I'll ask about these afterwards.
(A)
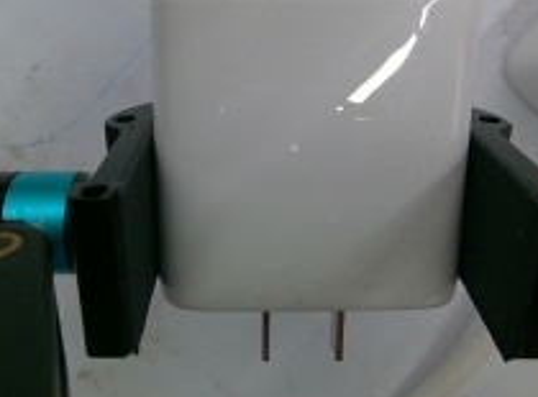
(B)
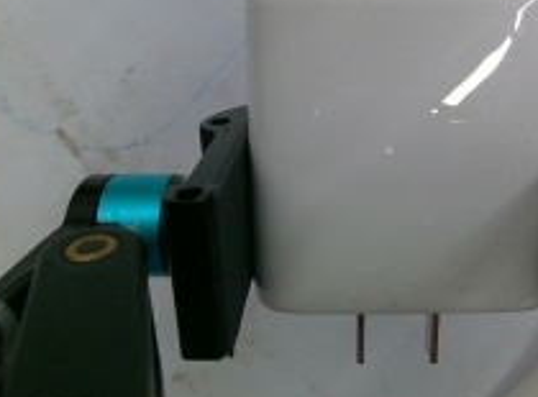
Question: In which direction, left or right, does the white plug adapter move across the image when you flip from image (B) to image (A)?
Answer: left

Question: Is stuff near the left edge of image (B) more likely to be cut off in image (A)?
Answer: yes

